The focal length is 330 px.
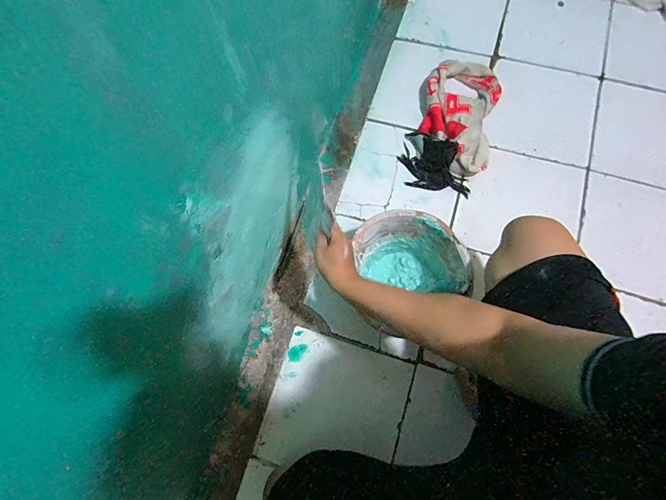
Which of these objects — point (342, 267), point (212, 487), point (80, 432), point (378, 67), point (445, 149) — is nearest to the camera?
point (342, 267)

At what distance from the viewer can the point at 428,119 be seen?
0.900 meters

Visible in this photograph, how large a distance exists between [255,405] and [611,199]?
3.430 feet

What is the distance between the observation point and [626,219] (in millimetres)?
885

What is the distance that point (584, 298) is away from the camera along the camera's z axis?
0.507m

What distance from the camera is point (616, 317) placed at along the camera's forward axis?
487 millimetres

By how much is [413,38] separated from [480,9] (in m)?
0.213

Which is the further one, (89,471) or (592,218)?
(592,218)

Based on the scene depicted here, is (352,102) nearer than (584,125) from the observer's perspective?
Yes

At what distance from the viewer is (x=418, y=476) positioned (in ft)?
1.825

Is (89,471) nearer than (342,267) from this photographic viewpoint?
No

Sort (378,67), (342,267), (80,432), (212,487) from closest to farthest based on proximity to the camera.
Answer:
(342,267) → (80,432) → (212,487) → (378,67)

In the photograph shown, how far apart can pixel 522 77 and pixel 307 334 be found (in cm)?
105.9

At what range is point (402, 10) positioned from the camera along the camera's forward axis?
1023mm

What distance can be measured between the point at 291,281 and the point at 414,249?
31.2cm

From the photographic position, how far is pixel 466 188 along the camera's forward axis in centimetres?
86.3

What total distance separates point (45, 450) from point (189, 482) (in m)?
0.282

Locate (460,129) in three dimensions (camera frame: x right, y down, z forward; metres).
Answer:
(0.333, -0.317, 0.862)

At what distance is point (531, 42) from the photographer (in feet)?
3.882

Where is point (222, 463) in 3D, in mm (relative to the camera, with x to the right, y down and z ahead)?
(-246, 476, 734)

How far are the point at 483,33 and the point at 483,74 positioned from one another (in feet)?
0.544

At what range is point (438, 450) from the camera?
70.3 centimetres

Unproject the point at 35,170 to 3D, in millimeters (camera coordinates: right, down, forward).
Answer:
(-480, -128, 531)
